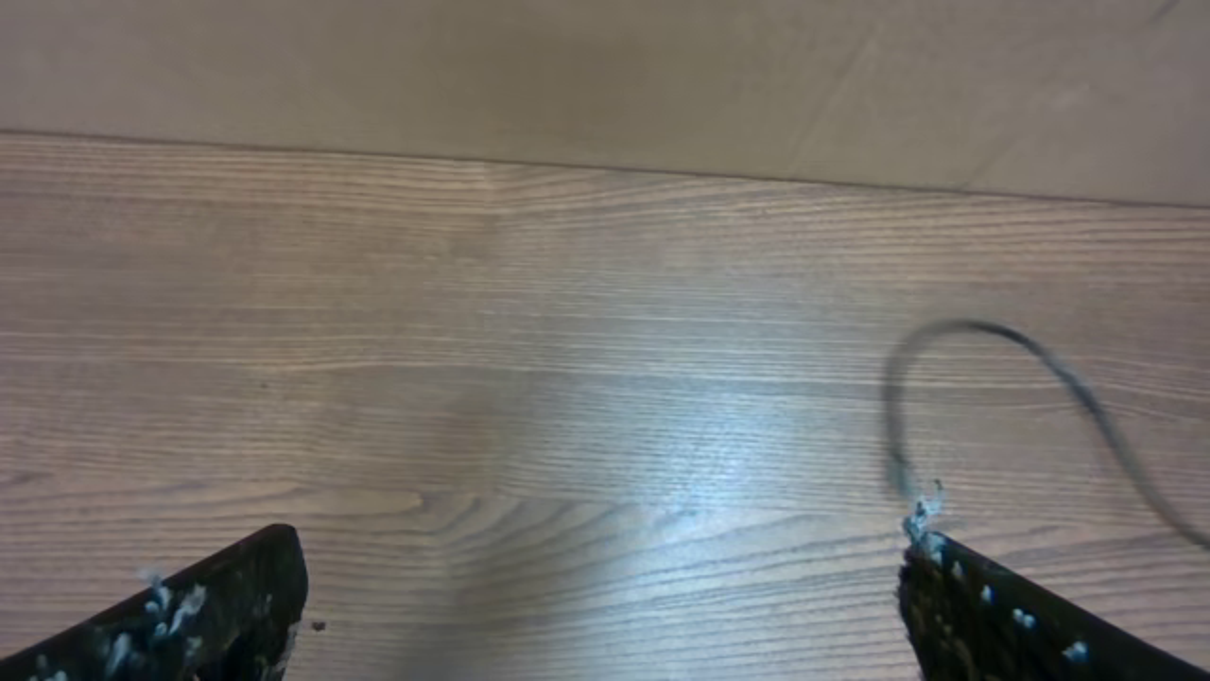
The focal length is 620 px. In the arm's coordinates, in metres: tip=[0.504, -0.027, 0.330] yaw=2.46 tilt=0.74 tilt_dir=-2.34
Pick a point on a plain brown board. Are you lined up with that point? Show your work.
Plain brown board: pixel (1031, 95)
Where the gripper would land if lowered straight down: (568, 527)
Gap right in the picture ≈ 0.283 m
Gap up in the picture ≈ 0.262 m
Picture right, in the arm's axes = (cos(yaw), sin(yaw)) = (cos(2.46), sin(2.46)) = (-0.777, 0.630)
Picture up, in the arm's axes = (-sin(yaw), cos(yaw)) = (-0.630, -0.777)
Move = gap right × picture right + gap up × picture up = 0.283 × (-0.777, 0.630) + 0.262 × (-0.630, -0.777) = (-0.385, -0.025) m
New position = tip + move = (0.504, -0.027) + (-0.385, -0.025) = (0.119, -0.052) m
Distance to move = √((-0.385)² + (-0.025)²) = 0.386 m
Lined up (within 0.02 m)? 0.386 ≥ 0.02, so no
